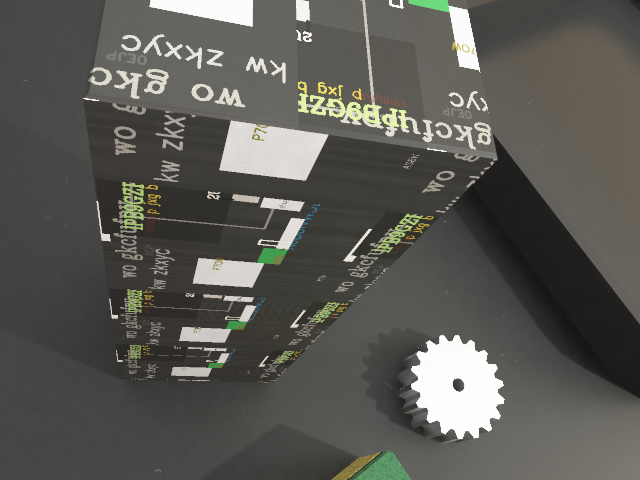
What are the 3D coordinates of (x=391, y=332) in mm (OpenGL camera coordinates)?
(39, -50, -305)

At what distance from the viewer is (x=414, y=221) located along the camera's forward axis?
0.12 m

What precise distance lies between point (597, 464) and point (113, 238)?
293 millimetres

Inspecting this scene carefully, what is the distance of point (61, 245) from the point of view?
27.6cm

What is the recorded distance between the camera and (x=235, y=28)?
3.86 inches

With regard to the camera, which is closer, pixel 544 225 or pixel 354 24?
pixel 354 24

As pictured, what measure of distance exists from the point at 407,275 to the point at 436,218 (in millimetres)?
203

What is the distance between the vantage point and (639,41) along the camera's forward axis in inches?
19.15

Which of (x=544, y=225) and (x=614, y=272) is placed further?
(x=614, y=272)

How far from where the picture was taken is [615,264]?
0.37m

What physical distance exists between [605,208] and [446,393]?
0.20 meters

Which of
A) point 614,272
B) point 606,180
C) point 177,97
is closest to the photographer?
point 177,97

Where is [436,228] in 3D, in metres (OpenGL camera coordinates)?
(0.071, 0.007, -0.344)

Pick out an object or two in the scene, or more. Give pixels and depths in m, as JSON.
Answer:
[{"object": "box", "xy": [269, 167], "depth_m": 0.103}]

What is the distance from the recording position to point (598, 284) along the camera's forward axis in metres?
0.32

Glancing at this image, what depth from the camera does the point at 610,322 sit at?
31.9cm

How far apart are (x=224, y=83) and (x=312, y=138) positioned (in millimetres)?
17

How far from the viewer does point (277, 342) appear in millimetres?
210
